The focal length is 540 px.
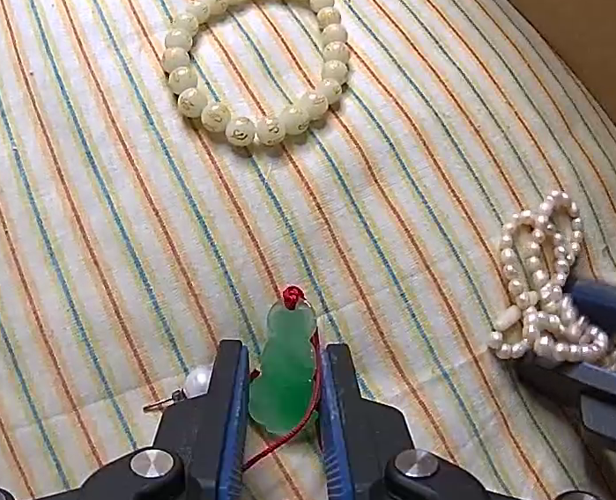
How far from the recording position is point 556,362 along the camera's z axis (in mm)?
129

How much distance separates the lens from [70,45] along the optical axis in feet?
0.461

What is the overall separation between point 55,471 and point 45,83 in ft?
0.340

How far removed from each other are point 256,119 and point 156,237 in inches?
1.64

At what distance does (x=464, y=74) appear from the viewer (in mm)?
161

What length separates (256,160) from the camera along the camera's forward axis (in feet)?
0.454

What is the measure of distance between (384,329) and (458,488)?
58 millimetres

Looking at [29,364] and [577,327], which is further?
[577,327]

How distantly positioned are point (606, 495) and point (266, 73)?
157 mm

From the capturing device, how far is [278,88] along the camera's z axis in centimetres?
14.8

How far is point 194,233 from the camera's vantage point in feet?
0.427

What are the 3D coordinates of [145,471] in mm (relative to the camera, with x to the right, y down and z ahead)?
(-25, 35, 77)

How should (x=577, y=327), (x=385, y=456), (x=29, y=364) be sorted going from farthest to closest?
1. (x=577, y=327)
2. (x=29, y=364)
3. (x=385, y=456)

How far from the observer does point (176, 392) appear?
0.116m

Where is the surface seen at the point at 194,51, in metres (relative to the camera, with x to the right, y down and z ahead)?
(-0.032, -0.057, 0.147)

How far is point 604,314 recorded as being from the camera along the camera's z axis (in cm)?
13.3

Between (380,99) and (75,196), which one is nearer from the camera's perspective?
(75,196)

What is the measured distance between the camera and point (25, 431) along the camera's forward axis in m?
0.108

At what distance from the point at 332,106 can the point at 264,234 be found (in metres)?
0.044

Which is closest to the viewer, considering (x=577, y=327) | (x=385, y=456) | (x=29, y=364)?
(x=385, y=456)

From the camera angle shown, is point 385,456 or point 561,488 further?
point 561,488

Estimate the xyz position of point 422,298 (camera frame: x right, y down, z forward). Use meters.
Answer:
(0.029, 0.012, 0.135)

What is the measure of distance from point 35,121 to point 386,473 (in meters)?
0.123
